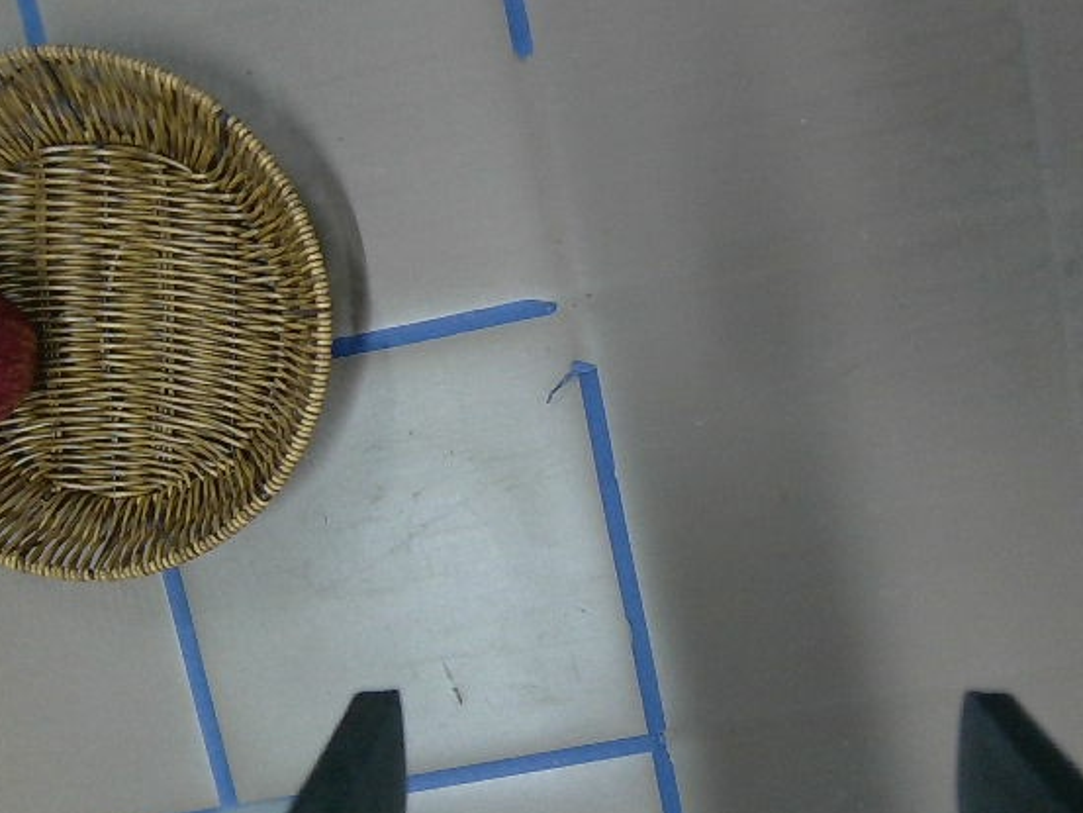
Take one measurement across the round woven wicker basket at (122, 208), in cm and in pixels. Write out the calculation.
Actual size ~ 24.1 cm
Opposite edges: (142, 63), (142, 574)
Size in pixels = 574 - 63 = 511 px
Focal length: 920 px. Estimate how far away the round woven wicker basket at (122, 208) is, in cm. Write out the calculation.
Depth = focal length * actual size / size in pixels = 920 * 24.1 / 511 = 43.4 cm
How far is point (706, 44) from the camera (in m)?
0.436
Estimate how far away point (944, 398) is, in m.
0.459
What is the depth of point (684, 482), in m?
0.468
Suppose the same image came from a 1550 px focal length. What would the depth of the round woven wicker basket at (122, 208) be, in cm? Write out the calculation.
Depth = focal length * actual size / size in pixels = 1550 * 24.1 / 511 = 73.1 cm
